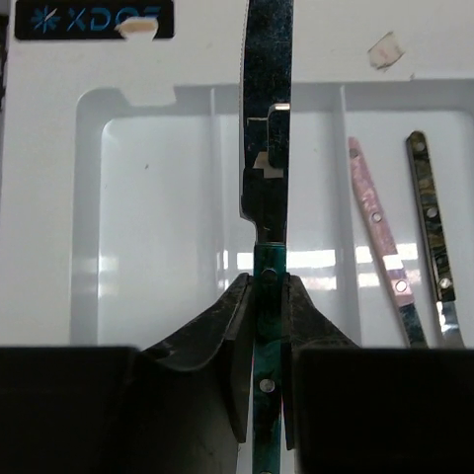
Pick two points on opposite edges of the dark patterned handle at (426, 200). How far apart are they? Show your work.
Real span ≈ 11.4 cm
Opposite edges: (414, 133), (445, 301)
Span in pixels = √((445 - 414)² + (301 - 133)²) = 171 px
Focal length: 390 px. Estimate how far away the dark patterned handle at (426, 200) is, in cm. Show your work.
Depth = focal length · real span / span in pixels = 390 · 11.4 / 171 = 26.0 cm
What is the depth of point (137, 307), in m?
0.24
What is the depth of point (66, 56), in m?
0.27
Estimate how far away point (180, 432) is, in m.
0.06
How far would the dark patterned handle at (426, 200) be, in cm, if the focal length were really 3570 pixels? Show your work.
Depth = focal length · real span / span in pixels = 3570 · 11.4 / 171 = 238.0 cm
